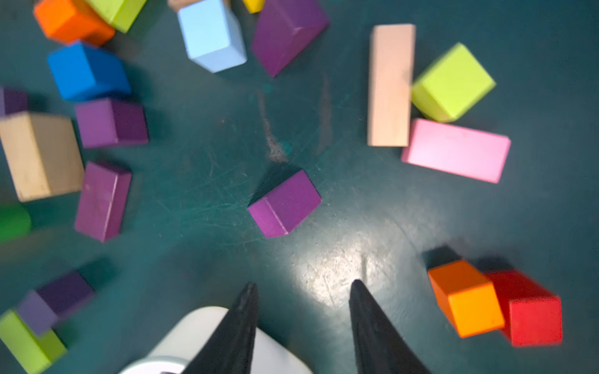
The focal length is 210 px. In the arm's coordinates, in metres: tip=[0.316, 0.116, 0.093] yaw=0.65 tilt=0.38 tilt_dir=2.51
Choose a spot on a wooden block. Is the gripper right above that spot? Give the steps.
Wooden block: pixel (392, 38)
Going straight down, the gripper lands at: (311, 232)
Offset right in the image: about 0.053 m
Offset up in the image: about 0.133 m
Image right, in the arm's axes = (cos(yaw), sin(yaw)) = (cos(0.65), sin(0.65)) = (0.796, 0.605)
Image up, in the arm's axes = (-sin(yaw), cos(yaw)) = (-0.605, 0.796)
Move = offset right * image right + offset up * image up = 0.053 * (0.796, 0.605) + 0.133 * (-0.605, 0.796) = (-0.038, 0.138) m
New position = tip + move = (0.316, 0.116) + (-0.038, 0.138) = (0.278, 0.254) m
Length of the move = sqrt((-0.038)^2 + 0.138^2) = 0.143 m
Lined up (within 0.02 m)? 0.143 >= 0.02, so no
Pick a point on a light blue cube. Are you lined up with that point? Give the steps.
Light blue cube: pixel (209, 24)
Going straight down, the gripper lands at: (311, 232)
Offset right in the image: about -0.065 m
Offset up in the image: about 0.139 m
Image right, in the arm's axes = (cos(yaw), sin(yaw)) = (cos(0.65), sin(0.65)) = (0.796, 0.605)
Image up, in the arm's axes = (-sin(yaw), cos(yaw)) = (-0.605, 0.796)
Move = offset right * image right + offset up * image up = -0.065 * (0.796, 0.605) + 0.139 * (-0.605, 0.796) = (-0.136, 0.071) m
New position = tip + move = (0.316, 0.116) + (-0.136, 0.071) = (0.180, 0.187) m
Length of the move = sqrt((-0.136)^2 + 0.071^2) = 0.153 m
Lined up (within 0.02 m)? 0.153 >= 0.02, so no
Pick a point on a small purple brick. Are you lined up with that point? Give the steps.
Small purple brick: pixel (111, 121)
Going straight down, the gripper lands at: (311, 232)
Offset right in the image: about -0.145 m
Offset up in the image: about 0.082 m
Image right, in the arm's axes = (cos(yaw), sin(yaw)) = (cos(0.65), sin(0.65)) = (0.796, 0.605)
Image up, in the arm's axes = (-sin(yaw), cos(yaw)) = (-0.605, 0.796)
Move = offset right * image right + offset up * image up = -0.145 * (0.796, 0.605) + 0.082 * (-0.605, 0.796) = (-0.165, -0.022) m
New position = tip + move = (0.316, 0.116) + (-0.165, -0.022) = (0.151, 0.094) m
Length of the move = sqrt((-0.165)^2 + (-0.022)^2) = 0.166 m
Lined up (within 0.02 m)? 0.166 >= 0.02, so no
